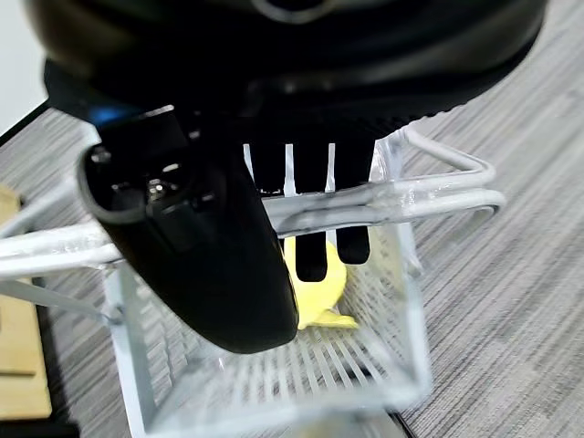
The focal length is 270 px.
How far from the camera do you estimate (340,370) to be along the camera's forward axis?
294 millimetres

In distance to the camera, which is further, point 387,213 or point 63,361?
point 63,361

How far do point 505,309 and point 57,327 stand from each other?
130.0 cm

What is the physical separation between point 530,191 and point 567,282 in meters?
0.222

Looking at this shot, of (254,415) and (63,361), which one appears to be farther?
(63,361)

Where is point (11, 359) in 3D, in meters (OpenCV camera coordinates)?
(-0.725, 0.343, 0.701)

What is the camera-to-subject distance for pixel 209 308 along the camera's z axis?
71 mm

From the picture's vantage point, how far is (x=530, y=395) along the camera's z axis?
1.634 ft

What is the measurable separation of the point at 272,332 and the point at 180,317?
29mm

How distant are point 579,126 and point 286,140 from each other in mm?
984

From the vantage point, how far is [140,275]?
0.203 ft

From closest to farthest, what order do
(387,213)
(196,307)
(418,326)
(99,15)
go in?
(99,15)
(196,307)
(387,213)
(418,326)

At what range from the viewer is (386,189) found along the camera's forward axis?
0.096m

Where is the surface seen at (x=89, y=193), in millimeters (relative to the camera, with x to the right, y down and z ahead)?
(-39, -7, 53)

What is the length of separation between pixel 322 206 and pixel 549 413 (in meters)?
0.678

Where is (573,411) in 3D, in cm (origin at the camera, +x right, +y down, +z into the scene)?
(49.4, 32.3, 46.7)

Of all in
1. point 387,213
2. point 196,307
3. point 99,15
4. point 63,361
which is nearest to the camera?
point 99,15

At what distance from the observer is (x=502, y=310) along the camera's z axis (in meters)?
0.567

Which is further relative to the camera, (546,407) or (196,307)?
(546,407)

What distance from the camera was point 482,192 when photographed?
10.6cm

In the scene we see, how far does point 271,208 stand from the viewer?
9.7 cm

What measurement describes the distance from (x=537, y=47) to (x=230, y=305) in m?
1.245

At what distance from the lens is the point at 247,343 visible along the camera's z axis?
8.6 cm
